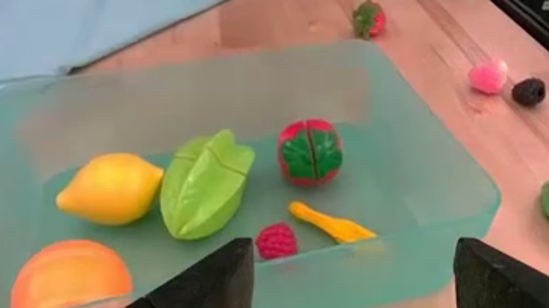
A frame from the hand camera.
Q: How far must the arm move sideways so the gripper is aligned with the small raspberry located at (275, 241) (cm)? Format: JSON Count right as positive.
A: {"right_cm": -3.1}
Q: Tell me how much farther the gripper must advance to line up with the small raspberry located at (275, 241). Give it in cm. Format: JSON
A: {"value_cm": 14.6}
